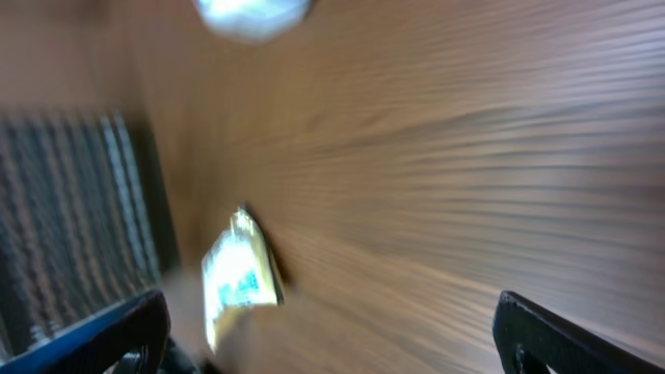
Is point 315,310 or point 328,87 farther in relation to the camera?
point 315,310

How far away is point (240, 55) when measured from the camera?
0.38 metres

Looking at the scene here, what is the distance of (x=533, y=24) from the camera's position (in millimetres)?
179

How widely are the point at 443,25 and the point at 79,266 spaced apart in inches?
25.15

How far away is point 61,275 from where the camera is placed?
1.758ft

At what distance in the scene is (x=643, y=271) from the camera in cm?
16.8

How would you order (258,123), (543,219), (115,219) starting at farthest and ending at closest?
(115,219) → (258,123) → (543,219)

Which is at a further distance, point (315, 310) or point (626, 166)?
point (315, 310)

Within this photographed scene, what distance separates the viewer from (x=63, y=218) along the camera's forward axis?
0.53m

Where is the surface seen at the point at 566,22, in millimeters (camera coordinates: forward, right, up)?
(169, 120, 83)

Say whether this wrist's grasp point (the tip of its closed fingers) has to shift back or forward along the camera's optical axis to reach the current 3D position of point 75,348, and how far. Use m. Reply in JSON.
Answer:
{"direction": "back", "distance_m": 0.032}

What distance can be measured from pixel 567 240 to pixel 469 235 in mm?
57

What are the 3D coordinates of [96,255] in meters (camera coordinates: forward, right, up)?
(0.570, -0.399, -0.119)

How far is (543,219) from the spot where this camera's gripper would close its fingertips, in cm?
16.1

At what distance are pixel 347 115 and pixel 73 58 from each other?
3.007ft

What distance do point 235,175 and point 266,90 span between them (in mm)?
136

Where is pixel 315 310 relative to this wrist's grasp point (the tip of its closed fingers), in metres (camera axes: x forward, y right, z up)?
(0.285, -0.016, -0.105)

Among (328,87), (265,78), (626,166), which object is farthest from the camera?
(265,78)

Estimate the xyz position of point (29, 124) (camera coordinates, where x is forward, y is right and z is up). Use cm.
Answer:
(50.1, -45.0, 9.2)

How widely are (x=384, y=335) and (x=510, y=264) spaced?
0.472 feet

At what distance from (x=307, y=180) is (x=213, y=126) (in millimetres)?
198

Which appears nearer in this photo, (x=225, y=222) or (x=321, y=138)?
(x=321, y=138)

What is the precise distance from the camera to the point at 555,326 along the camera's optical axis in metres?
0.07

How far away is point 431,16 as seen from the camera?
217mm

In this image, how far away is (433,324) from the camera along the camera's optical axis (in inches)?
10.50

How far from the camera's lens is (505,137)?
0.659 ft

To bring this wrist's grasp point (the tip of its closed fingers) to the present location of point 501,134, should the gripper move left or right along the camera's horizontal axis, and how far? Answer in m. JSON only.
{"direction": "right", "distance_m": 0.104}
